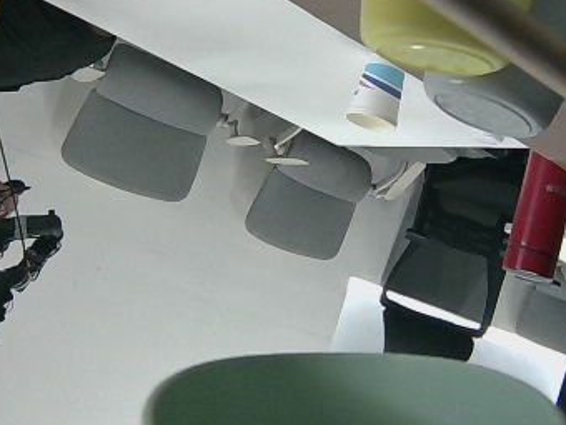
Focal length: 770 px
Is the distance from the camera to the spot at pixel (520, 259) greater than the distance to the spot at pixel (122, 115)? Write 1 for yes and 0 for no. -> 0
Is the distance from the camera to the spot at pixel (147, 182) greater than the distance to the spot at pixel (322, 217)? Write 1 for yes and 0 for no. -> 0
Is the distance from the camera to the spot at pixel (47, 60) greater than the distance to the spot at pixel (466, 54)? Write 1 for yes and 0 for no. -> 1
